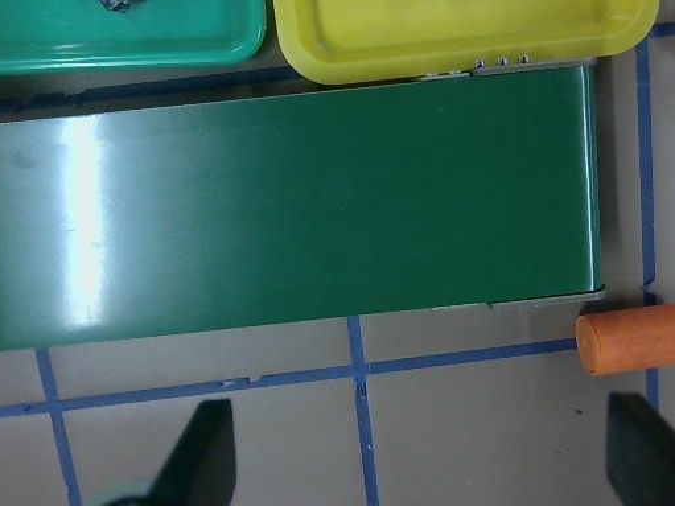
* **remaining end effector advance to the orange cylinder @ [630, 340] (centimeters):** 29
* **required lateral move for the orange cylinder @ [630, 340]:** right
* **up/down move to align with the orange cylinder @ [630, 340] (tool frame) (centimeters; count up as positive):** -8
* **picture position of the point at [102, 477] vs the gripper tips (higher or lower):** lower
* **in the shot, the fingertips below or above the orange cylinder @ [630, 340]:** below
